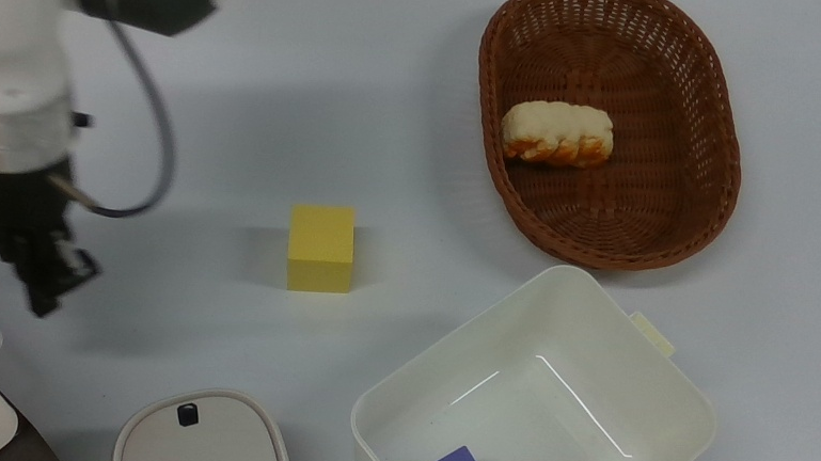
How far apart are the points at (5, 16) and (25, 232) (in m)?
0.196
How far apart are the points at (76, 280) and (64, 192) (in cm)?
6.5
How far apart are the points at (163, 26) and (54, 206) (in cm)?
14.4
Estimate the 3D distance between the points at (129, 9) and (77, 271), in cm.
19.1
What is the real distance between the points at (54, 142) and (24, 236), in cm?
10.1
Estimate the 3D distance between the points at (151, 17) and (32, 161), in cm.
11.8
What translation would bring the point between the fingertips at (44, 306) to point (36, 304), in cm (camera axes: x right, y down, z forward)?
0.0, -0.2, -2.0
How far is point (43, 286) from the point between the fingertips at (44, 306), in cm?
6.4
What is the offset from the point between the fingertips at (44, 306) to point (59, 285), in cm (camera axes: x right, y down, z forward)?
3.6, -1.5, -8.7
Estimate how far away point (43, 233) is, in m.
0.668
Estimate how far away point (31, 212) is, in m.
0.646
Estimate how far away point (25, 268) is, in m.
0.710
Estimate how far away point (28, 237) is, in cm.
68.4
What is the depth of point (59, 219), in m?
0.667
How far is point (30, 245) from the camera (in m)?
0.690
